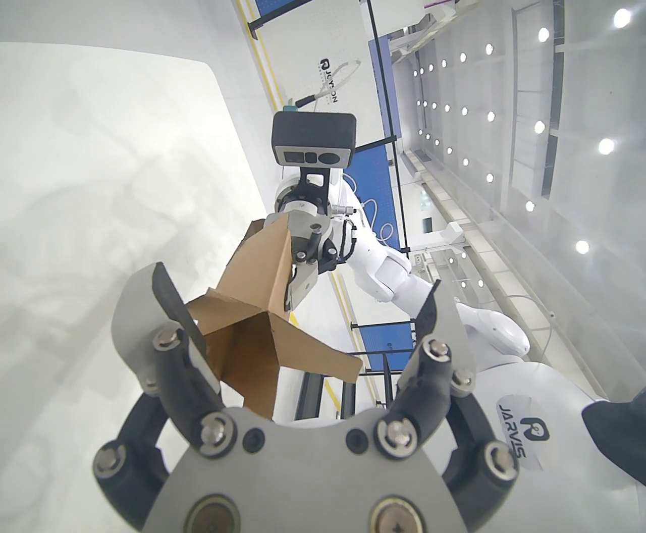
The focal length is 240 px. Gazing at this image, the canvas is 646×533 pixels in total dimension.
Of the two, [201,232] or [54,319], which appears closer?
[54,319]

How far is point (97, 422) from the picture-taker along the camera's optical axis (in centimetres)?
23.4

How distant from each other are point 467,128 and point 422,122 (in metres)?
1.381

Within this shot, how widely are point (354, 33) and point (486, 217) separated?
178.28 inches

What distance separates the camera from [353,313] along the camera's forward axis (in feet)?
13.249

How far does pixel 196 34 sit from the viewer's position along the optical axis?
1.430 meters

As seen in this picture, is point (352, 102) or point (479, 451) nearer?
point (479, 451)

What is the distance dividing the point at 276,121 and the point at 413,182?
263.00 inches

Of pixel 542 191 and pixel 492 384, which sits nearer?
pixel 492 384

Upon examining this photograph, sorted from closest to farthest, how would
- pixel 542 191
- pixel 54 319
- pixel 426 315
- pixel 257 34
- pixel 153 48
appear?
pixel 426 315, pixel 54 319, pixel 153 48, pixel 257 34, pixel 542 191

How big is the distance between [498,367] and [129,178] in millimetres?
649

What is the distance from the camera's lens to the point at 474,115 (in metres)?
4.648

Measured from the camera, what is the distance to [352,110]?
2462 millimetres

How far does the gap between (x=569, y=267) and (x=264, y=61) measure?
4.962 metres

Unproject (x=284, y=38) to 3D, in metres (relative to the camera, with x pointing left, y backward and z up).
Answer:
(0.237, -2.247, 2.276)

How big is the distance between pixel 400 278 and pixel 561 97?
15.113ft

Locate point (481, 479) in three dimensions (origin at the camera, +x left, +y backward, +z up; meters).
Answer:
(-0.042, -0.054, -0.051)

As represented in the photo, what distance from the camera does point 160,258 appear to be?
34.1 centimetres

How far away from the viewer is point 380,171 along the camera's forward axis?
272.1 centimetres

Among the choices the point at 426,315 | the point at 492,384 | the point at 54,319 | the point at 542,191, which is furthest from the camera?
the point at 542,191

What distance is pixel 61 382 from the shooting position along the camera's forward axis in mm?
211

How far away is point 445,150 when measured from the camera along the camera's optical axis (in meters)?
5.801

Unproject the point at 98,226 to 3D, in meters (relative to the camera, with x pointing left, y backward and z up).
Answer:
(0.241, -0.265, 0.051)
